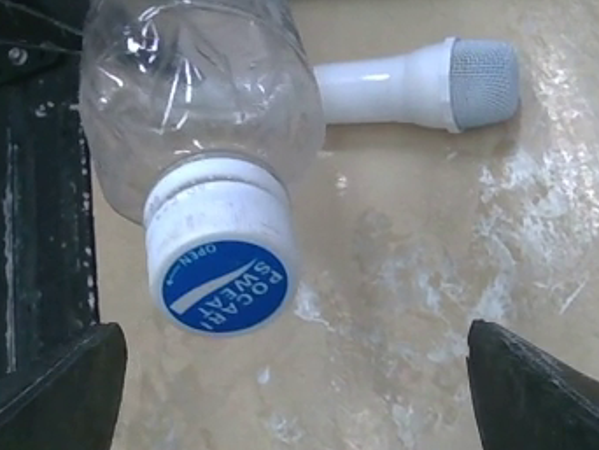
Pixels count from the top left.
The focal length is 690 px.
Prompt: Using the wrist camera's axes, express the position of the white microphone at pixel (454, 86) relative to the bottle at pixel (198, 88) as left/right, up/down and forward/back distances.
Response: Right by 9.9 centimetres, then up by 4.8 centimetres, then forward by 19.4 centimetres

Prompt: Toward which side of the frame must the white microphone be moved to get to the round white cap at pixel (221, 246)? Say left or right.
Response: Left

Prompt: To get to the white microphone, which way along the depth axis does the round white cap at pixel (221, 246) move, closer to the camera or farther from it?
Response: Farther

